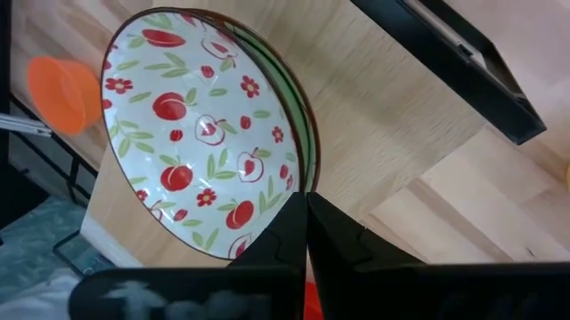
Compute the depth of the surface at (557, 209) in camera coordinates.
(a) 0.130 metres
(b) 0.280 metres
b
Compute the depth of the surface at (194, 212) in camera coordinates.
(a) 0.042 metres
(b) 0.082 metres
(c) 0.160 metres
c
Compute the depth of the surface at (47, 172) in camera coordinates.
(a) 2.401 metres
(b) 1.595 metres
a
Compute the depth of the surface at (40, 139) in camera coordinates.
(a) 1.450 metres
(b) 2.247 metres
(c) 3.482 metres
b
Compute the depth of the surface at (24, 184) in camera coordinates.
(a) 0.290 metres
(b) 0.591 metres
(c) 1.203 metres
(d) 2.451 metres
d
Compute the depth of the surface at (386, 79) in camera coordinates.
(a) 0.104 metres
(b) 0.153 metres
b
